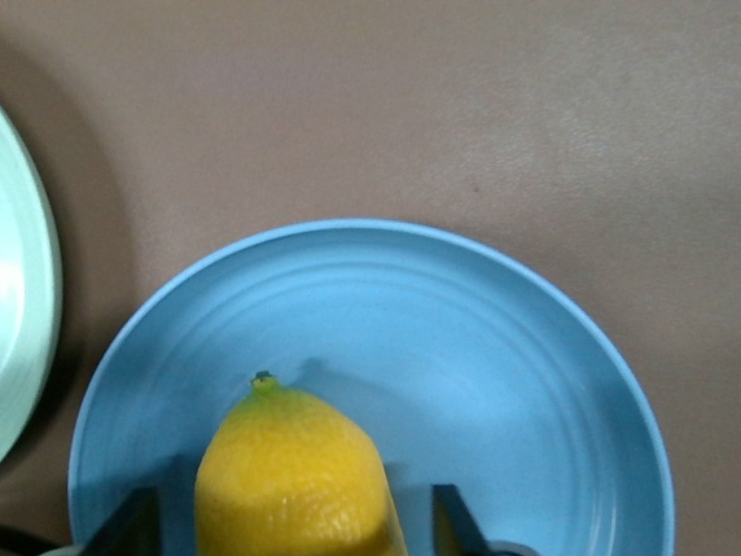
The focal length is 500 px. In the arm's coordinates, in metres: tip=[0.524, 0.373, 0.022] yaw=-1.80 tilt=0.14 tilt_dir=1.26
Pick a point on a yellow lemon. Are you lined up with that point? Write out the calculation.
Yellow lemon: at (302, 512)
Spot straight below the gripper: (296, 495)
Gap right in the image: about 0.007 m
Gap up in the image: about 0.011 m (measured in the arm's xy plane; from this camera angle, the point appears below the landing spot)
Image right, in the arm's axes = (cos(yaw), sin(yaw)) = (cos(-1.80), sin(-1.80)) = (-0.227, -0.974)
Image up, in the arm's axes = (-sin(yaw), cos(yaw)) = (0.974, -0.227)
Move = gap right * image right + gap up * image up = 0.007 * (-0.227, -0.974) + 0.011 * (0.974, -0.227) = (0.009, -0.009) m
New position = tip + move = (0.524, 0.373) + (0.009, -0.009) = (0.533, 0.364) m
Distance to move = sqrt(0.009^2 + (-0.009)^2) = 0.013 m
Lined up (within 0.02 m)? 0.013 < 0.02, so yes
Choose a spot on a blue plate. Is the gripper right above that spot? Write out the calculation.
Blue plate: at (522, 376)
Spot straight below the gripper: (296, 495)
Gap right in the image: about 0.072 m
Gap up in the image: about 0.039 m
Image right, in the arm's axes = (cos(yaw), sin(yaw)) = (cos(-1.80), sin(-1.80)) = (-0.227, -0.974)
Image up, in the arm's axes = (-sin(yaw), cos(yaw)) = (0.974, -0.227)
Move = gap right * image right + gap up * image up = 0.072 * (-0.227, -0.974) + 0.039 * (0.974, -0.227) = (0.022, -0.079) m
New position = tip + move = (0.524, 0.373) + (0.022, -0.079) = (0.546, 0.294) m
Distance to move = sqrt(0.022^2 + (-0.079)^2) = 0.082 m
Lined up (within 0.02 m)? 0.082 >= 0.02, so no
